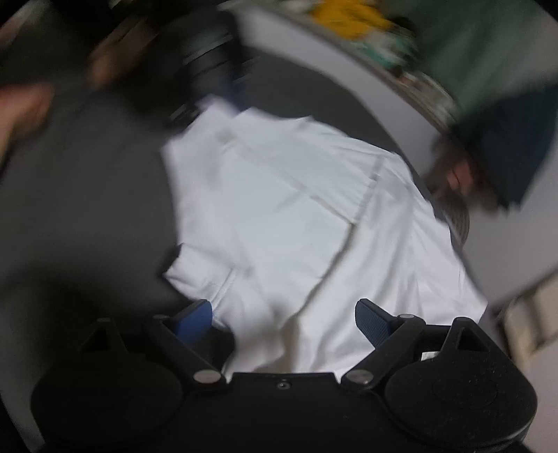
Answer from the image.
(1) Distance, the spot at [435, 45] to the shirt at [296, 216] (inches)? Answer in JSON.
Solution: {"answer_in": 57.9}
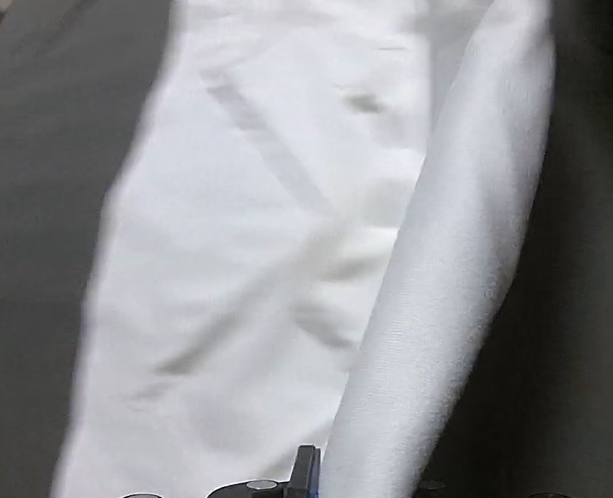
(2) Distance, the white garment at [440, 276] to the spot at [57, 477] (inches)? Answer in JSON.
Solution: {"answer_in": 11.7}
